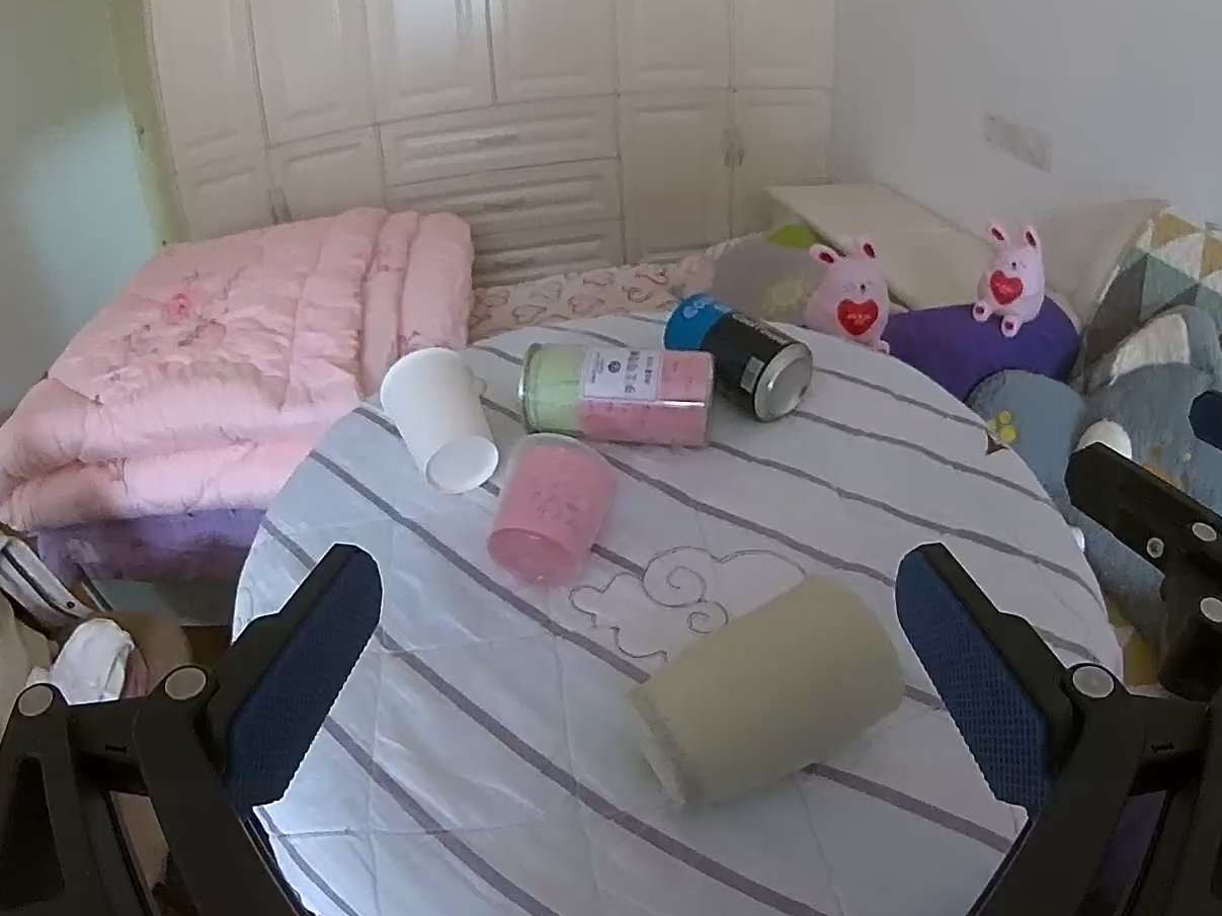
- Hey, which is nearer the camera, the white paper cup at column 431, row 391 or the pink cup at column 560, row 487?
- The pink cup
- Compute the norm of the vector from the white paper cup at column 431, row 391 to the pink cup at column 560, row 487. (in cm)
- 12.8cm
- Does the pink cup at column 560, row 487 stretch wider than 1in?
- Yes
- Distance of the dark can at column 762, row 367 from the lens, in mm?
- 433mm
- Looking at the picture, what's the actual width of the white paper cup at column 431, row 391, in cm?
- 5.7cm
